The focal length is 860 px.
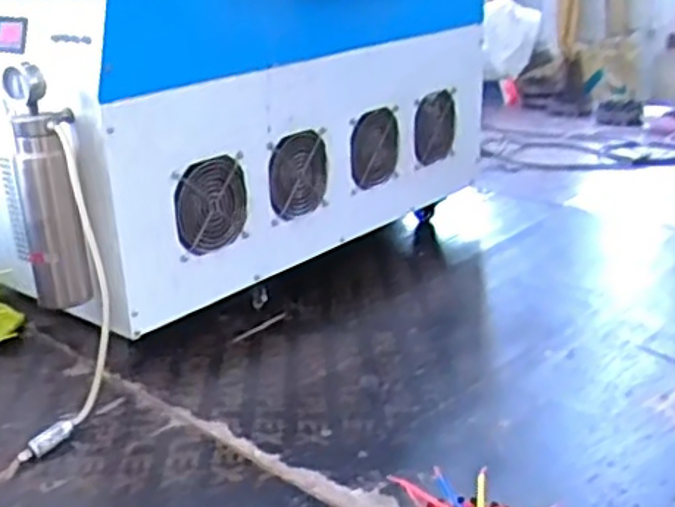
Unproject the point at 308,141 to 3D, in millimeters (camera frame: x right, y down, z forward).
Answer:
(-39, -148, 1145)

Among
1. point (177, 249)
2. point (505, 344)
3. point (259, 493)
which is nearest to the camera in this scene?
point (259, 493)

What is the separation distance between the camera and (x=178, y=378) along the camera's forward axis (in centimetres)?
97.6

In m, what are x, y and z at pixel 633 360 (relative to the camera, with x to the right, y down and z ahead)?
(0.339, 0.124, 1.006)

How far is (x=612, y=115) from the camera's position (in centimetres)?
207.9

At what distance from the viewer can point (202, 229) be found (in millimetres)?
1019

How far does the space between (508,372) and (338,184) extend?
1.173 ft

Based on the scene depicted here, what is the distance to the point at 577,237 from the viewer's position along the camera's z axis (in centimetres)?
150.5

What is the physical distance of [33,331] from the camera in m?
1.074

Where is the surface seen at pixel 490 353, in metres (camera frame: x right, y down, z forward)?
(0.191, 0.125, 1.084)

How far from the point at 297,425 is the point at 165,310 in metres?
0.229

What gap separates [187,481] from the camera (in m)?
0.789

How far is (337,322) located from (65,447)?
1.337 ft

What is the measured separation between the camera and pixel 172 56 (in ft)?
3.138

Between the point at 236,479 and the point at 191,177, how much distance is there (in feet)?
1.212

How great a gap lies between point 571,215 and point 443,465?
31.01 inches

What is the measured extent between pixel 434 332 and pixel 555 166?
749 millimetres

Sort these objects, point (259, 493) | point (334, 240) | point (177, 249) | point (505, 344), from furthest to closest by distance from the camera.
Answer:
1. point (334, 240)
2. point (505, 344)
3. point (177, 249)
4. point (259, 493)

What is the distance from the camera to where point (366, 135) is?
48.48 inches

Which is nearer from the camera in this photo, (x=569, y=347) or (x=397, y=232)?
(x=569, y=347)

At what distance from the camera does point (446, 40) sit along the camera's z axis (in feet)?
4.383

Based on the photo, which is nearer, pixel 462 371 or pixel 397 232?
pixel 462 371
